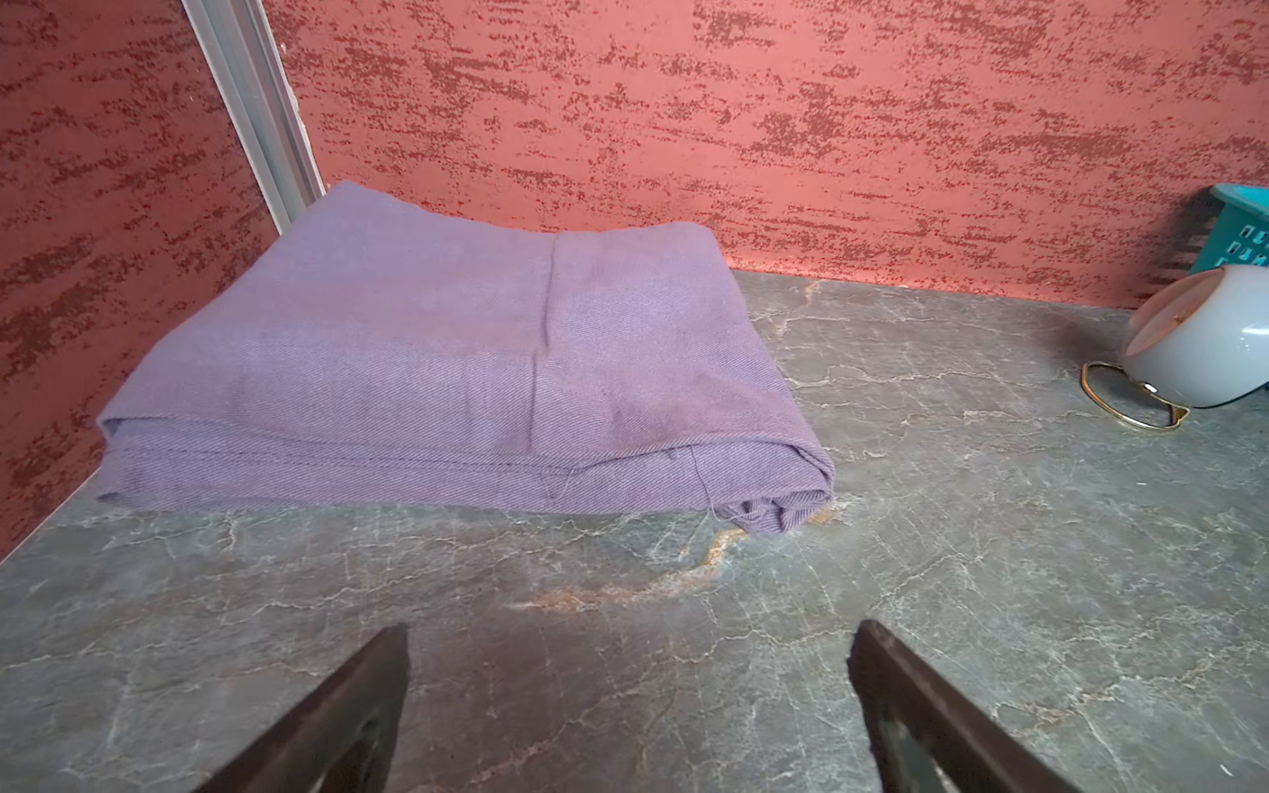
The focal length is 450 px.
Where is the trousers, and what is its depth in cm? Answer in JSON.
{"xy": [445, 357], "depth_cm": 23.0}
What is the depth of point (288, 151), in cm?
36.9
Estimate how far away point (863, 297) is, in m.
0.408
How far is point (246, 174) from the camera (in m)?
0.366
